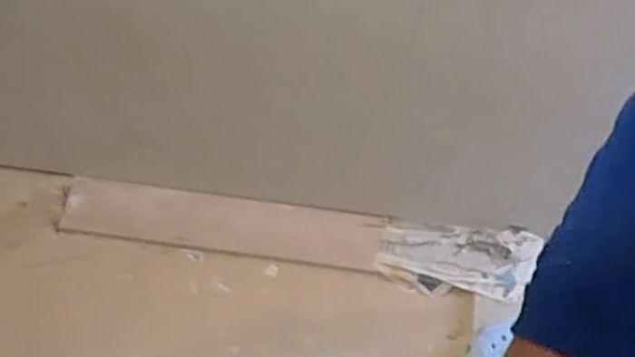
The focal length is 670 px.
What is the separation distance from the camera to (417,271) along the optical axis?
1.174 meters

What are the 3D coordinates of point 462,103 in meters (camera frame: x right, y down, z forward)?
(0.234, -0.121, 1.082)

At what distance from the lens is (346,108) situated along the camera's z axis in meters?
1.079

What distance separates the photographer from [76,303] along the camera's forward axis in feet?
3.883

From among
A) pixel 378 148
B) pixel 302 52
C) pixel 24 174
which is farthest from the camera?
pixel 24 174

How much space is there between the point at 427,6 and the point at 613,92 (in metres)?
0.335

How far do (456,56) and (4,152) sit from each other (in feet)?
2.733

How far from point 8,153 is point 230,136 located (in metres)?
0.440

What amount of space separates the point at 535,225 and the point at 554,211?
41 millimetres

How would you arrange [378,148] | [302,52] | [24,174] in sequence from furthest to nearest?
[24,174], [378,148], [302,52]

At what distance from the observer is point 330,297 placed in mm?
1168

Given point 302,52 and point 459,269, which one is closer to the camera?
point 302,52

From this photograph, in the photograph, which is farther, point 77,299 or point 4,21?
point 77,299

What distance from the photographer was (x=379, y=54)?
1.006 meters

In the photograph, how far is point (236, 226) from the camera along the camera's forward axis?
120.8cm

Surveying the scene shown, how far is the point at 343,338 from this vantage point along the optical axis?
1147 mm

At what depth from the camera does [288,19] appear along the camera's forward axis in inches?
37.27

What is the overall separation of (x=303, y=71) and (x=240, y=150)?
200 millimetres

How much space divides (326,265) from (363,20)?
0.453 metres

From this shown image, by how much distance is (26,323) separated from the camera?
3.871ft

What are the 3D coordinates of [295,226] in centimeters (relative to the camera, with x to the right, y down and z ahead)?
(-4.0, 8.7, 120.7)

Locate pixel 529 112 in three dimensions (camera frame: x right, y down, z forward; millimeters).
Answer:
(347, -108, 1095)
